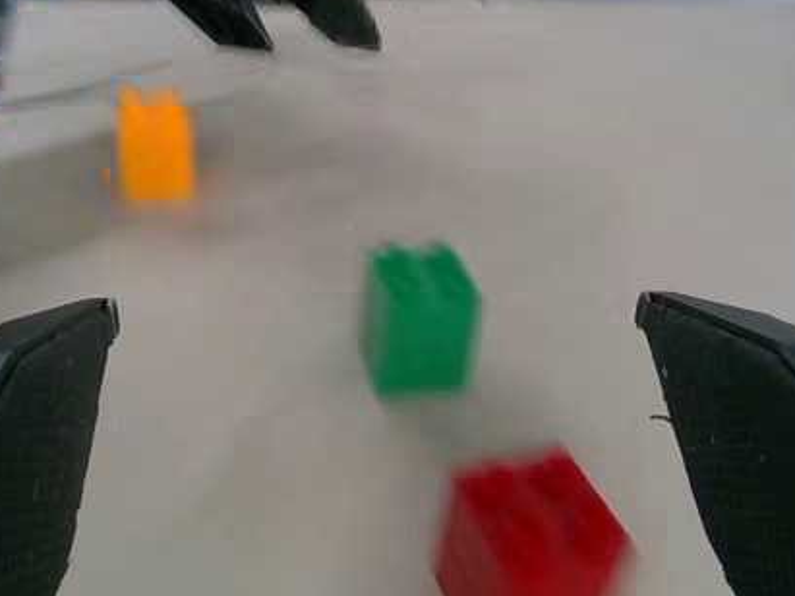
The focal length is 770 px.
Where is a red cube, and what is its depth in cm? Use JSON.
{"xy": [529, 556], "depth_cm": 15.9}
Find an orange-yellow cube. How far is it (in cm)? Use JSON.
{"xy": [155, 146], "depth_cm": 33.8}
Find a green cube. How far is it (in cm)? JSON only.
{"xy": [420, 316], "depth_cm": 23.6}
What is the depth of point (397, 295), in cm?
23.5
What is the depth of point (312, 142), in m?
0.410
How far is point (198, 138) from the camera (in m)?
0.408
